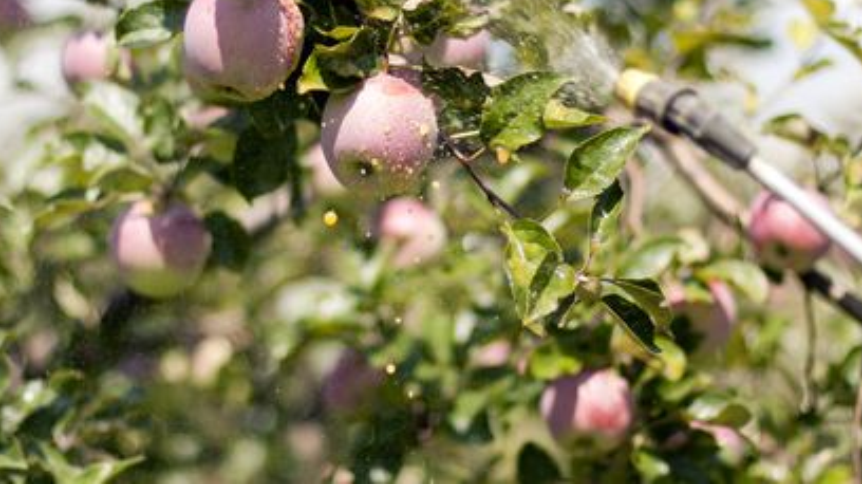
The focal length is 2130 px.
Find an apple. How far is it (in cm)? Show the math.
Location: (379, 136)
Endpoints: (362, 193), (398, 77)
Apparent size = sqrt((398 - 362)**2 + (193 - 77)**2) = 121 px
Real size ~ 7.2 cm
Distance = focal length * real size / apparent size = 2130 * 7.2 / 121 = 126.7 cm
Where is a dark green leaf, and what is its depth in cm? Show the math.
Location: (535, 271)
Endpoints: (525, 220), (539, 330)
Apparent size = sqrt((539 - 525)**2 + (330 - 220)**2) = 111 px
Real size ~ 6.6 cm
Distance = focal length * real size / apparent size = 2130 * 6.6 / 111 = 126.6 cm
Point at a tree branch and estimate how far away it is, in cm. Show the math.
Location: (480, 182)
Endpoints: (444, 138), (514, 218)
Apparent size = sqrt((514 - 444)**2 + (218 - 138)**2) = 106 px
Real size ~ 6.5 cm
Distance = focal length * real size / apparent size = 2130 * 6.5 / 106 = 130.6 cm
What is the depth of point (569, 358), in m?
1.777
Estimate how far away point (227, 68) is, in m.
1.265
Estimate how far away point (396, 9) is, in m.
1.284
